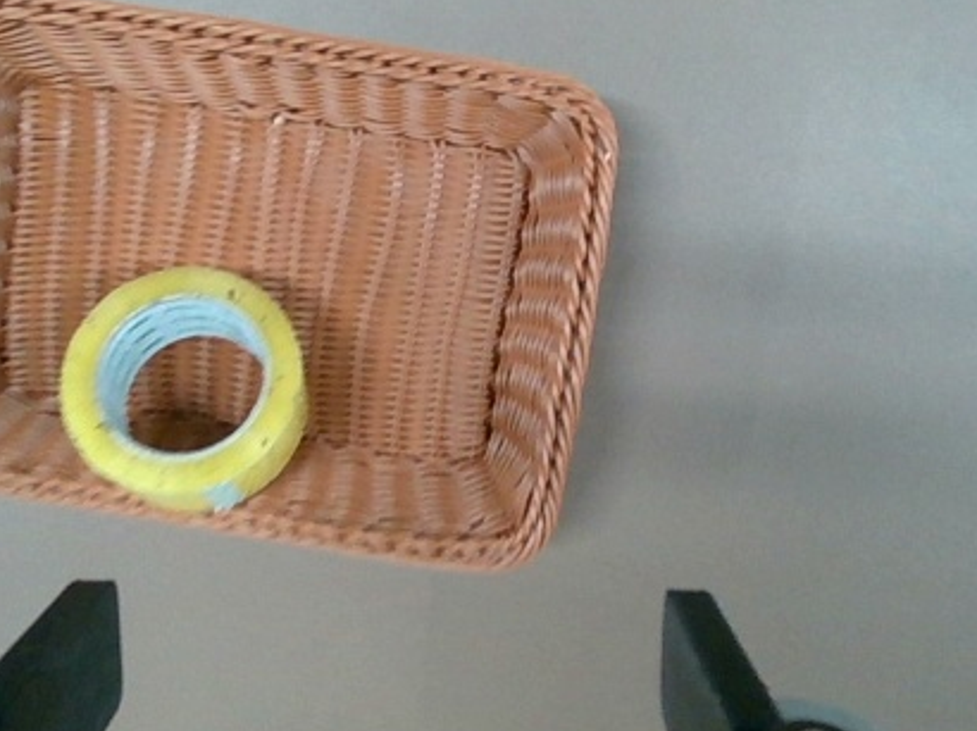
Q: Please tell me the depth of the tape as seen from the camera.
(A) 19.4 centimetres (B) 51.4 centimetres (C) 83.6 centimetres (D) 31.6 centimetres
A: B
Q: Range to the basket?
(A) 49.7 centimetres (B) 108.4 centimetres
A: A
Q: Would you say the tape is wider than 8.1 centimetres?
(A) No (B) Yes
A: B
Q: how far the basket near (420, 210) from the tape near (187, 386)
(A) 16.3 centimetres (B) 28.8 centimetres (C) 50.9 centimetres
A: A
